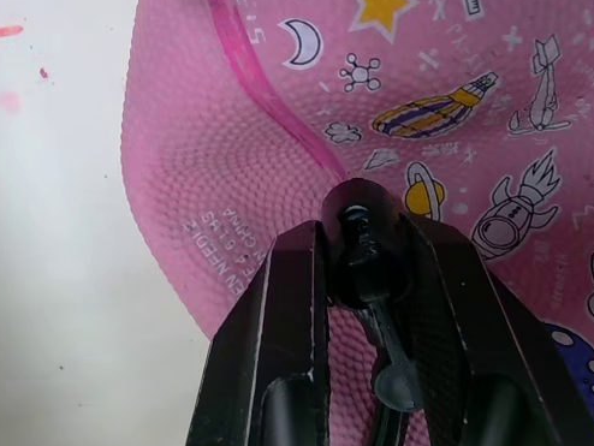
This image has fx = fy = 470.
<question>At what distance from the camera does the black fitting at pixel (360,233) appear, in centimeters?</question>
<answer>9cm</answer>
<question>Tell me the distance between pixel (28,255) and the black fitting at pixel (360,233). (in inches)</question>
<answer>5in</answer>
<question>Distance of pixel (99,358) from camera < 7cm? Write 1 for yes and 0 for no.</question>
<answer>0</answer>
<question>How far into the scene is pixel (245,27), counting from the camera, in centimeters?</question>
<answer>9cm</answer>
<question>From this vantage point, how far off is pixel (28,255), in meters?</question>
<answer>0.16m</answer>
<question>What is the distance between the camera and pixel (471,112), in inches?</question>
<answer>4in</answer>
